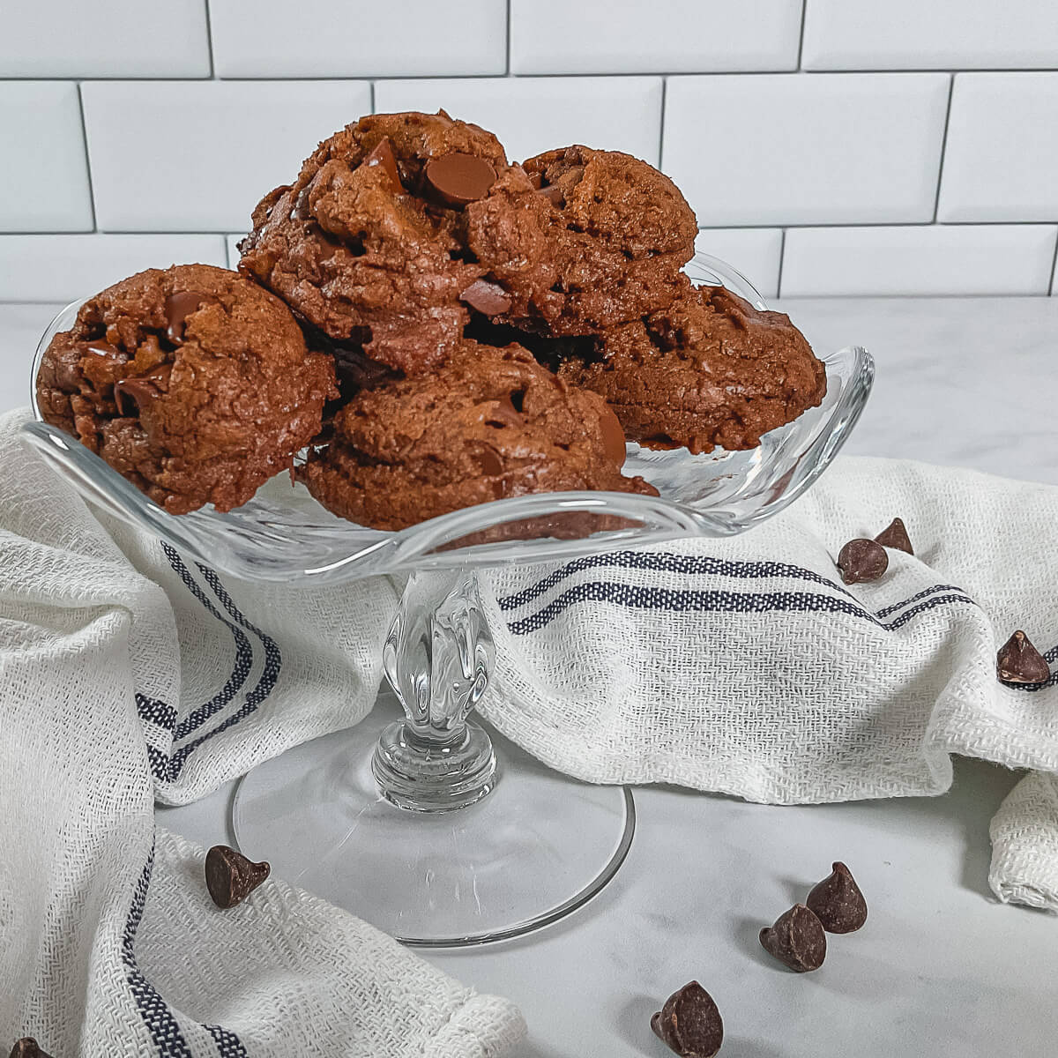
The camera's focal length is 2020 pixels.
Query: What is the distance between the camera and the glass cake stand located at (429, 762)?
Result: 42.9 centimeters
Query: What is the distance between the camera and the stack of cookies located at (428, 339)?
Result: 34.9 centimeters
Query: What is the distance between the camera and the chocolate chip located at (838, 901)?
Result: 38.1 centimeters
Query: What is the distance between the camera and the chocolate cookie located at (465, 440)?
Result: 33.6 centimeters
